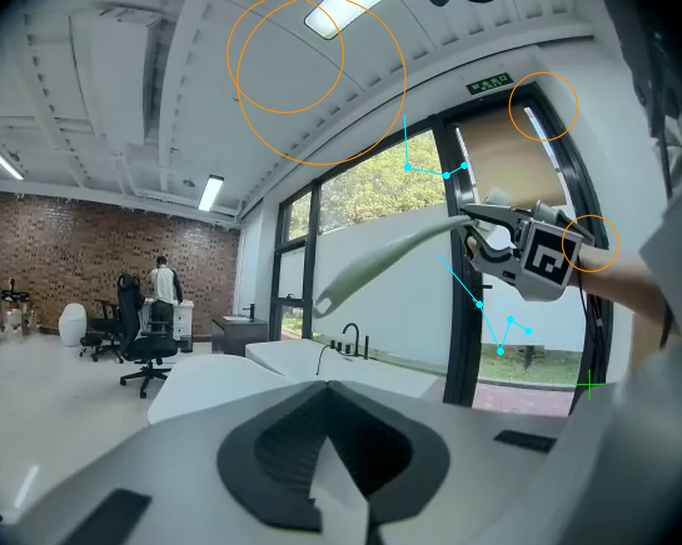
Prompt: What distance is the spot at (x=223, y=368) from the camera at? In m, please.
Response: 1.18 meters or so.

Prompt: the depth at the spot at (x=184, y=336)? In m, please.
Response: About 3.16 meters.

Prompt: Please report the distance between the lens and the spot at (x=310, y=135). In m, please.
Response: Looks like 2.45 meters.

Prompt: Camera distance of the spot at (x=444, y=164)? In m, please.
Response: Estimated at 1.62 meters.

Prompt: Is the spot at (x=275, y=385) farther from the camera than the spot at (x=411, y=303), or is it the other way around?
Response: The spot at (x=411, y=303) lies farther out.

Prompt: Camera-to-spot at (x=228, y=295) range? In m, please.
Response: Estimated at 4.57 meters.

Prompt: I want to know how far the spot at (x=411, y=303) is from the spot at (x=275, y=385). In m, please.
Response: Around 1.38 meters, point to point.

